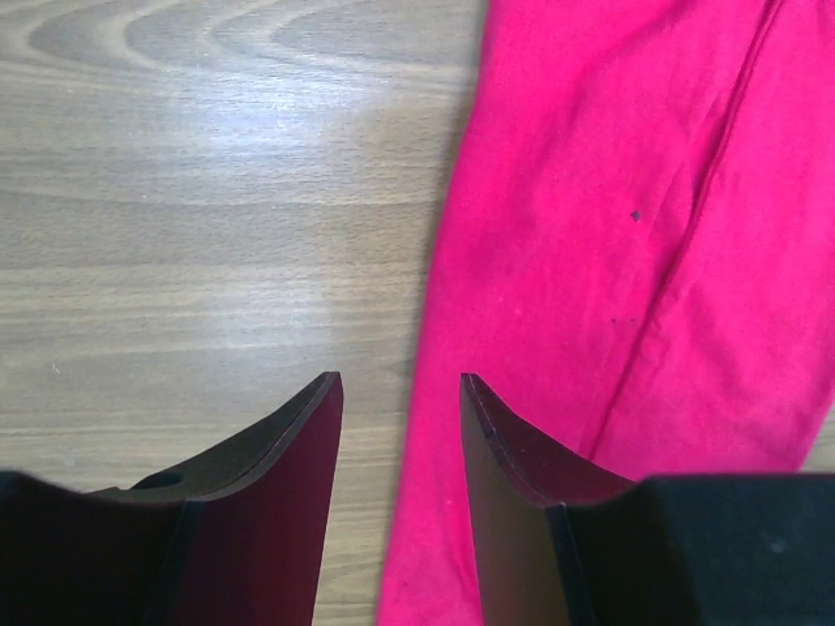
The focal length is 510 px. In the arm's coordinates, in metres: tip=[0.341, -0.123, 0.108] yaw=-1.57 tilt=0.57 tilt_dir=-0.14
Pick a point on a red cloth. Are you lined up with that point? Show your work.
Red cloth: pixel (633, 277)
Going straight down, the gripper lands at: (390, 298)
Gap right in the image ≈ 0.114 m
Gap up in the image ≈ 0.008 m
Image right, in the arm's axes = (cos(yaw), sin(yaw)) = (cos(-1.57), sin(-1.57)) = (0.001, -1.000)
Image up, in the arm's axes = (-sin(yaw), cos(yaw)) = (1.000, 0.001)
Move = gap right * image right + gap up * image up = 0.114 * (0.001, -1.000) + 0.008 * (1.000, 0.001) = (0.008, -0.114) m
New position = tip + move = (0.341, -0.123) + (0.008, -0.114) = (0.349, -0.237) m
Distance to move = sqrt(0.008^2 + (-0.114)^2) = 0.114 m
Lined up (within 0.02 m)? 0.114 >= 0.02, so no
